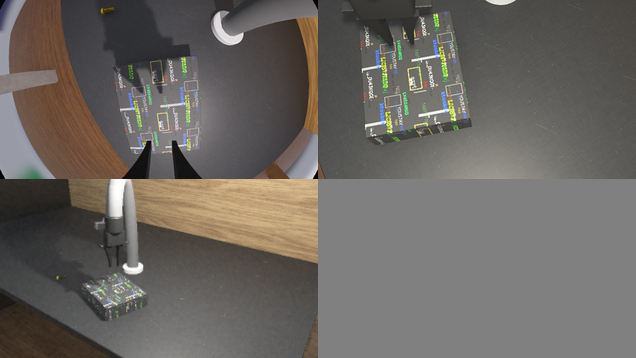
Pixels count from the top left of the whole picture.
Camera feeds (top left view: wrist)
> What do the fingertips have to move, sideways, up/down and forward/back, to reach the bolt?
Looks like 0.146 m to the left, 0.247 m up and 0.138 m forward.
